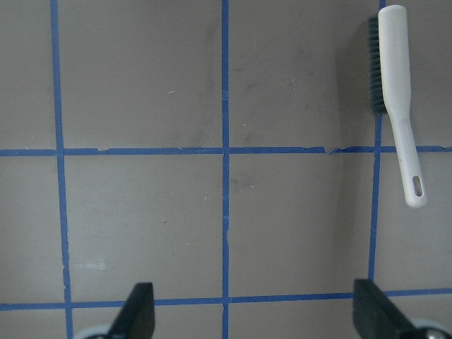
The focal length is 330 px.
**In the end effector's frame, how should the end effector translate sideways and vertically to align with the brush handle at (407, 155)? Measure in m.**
0.23 to the right and 0.05 up

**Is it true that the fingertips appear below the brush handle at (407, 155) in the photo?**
yes

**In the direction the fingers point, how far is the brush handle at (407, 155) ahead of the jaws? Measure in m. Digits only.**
0.29

